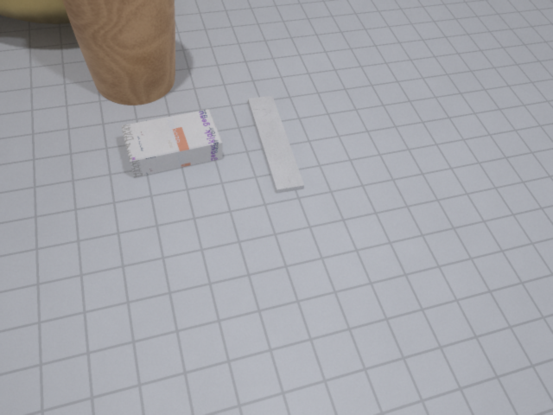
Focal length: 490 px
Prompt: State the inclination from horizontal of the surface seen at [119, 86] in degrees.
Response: roughly 85 deg

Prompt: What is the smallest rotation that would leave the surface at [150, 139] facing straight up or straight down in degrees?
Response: roughly 0 deg

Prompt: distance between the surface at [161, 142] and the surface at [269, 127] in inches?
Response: roughly 2.9 inches

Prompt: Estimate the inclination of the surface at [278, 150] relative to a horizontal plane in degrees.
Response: roughly 0 deg

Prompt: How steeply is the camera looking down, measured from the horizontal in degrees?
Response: roughly 55 deg

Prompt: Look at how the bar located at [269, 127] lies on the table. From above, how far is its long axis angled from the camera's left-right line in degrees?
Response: roughly 75 deg

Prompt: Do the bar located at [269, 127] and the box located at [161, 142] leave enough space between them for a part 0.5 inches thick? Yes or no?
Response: yes

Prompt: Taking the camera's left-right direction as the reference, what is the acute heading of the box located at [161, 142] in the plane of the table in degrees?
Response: roughly 20 deg

